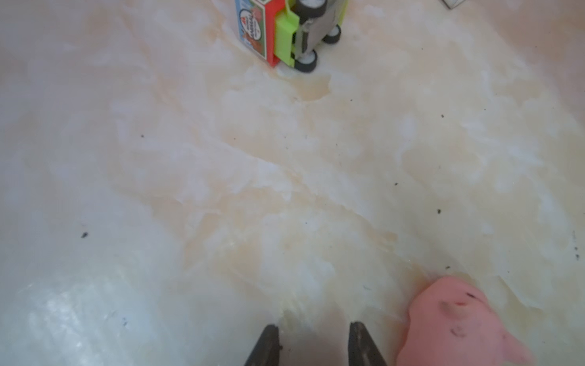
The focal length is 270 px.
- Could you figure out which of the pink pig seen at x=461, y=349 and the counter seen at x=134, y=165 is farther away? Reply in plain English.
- I'd go with the counter.
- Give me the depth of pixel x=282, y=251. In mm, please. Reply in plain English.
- Roughly 109 millimeters from the viewpoint.
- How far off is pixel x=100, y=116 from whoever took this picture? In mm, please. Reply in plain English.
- About 114 millimeters from the camera.
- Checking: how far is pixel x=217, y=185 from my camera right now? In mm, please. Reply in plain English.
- Roughly 113 millimeters from the viewpoint.
